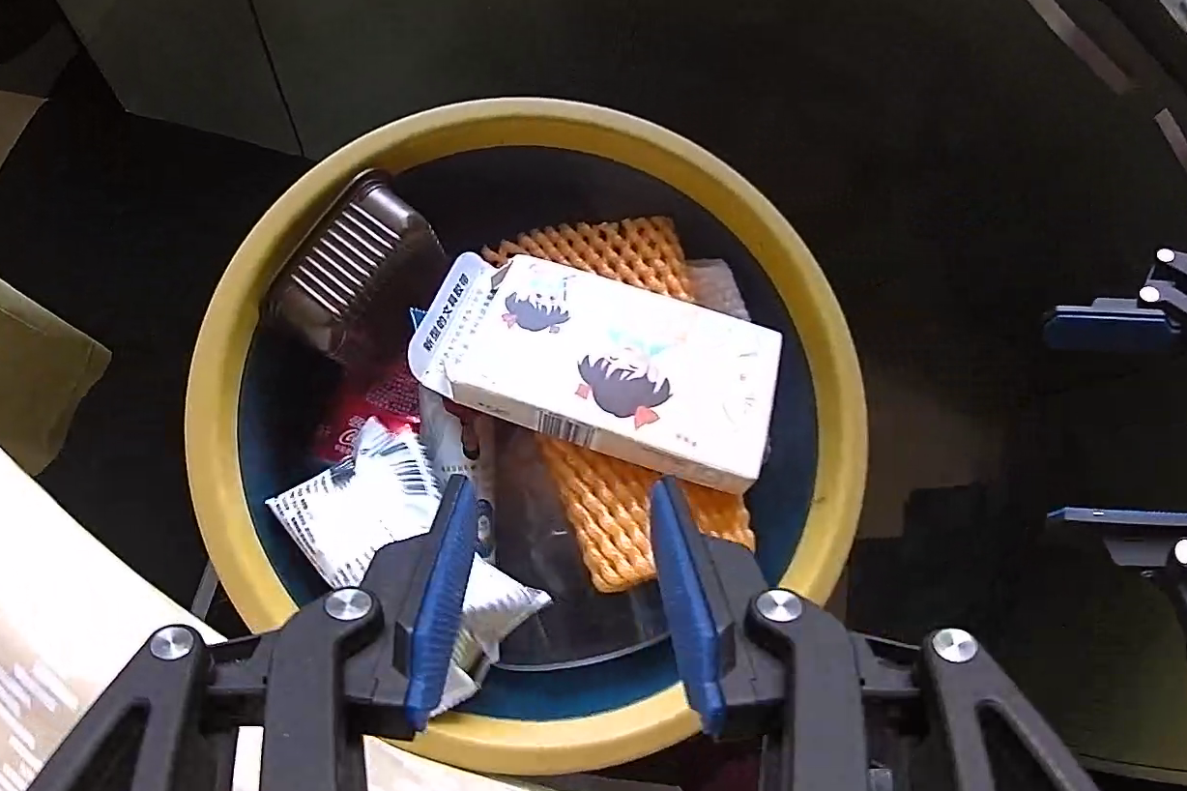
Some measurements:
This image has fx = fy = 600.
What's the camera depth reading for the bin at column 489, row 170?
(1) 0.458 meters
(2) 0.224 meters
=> (2)
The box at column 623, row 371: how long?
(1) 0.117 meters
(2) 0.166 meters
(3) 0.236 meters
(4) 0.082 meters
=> (1)
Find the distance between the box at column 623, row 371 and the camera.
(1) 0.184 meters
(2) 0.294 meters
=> (1)
